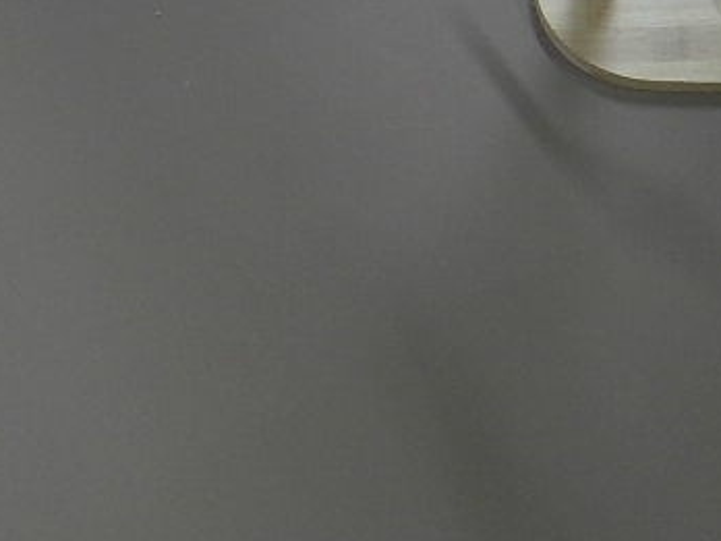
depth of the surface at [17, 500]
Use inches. Depth: 18.8 inches.
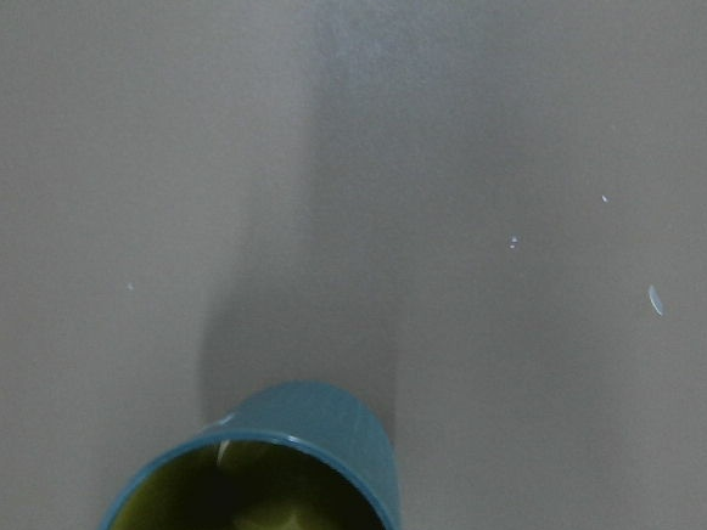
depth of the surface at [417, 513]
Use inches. Depth: 9.7 inches.
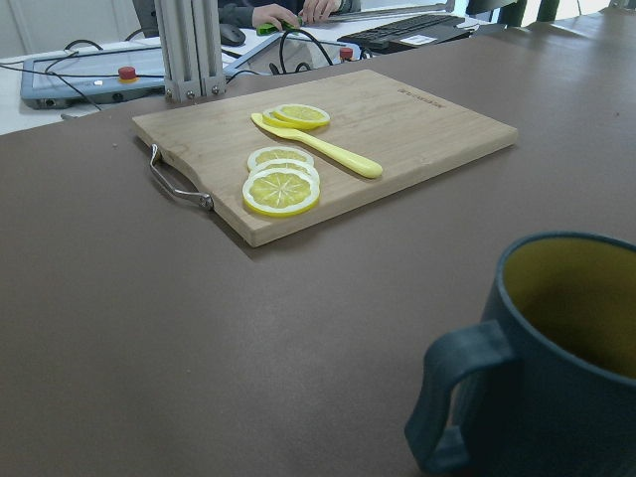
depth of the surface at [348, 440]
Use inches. Depth: 8.6 inches.
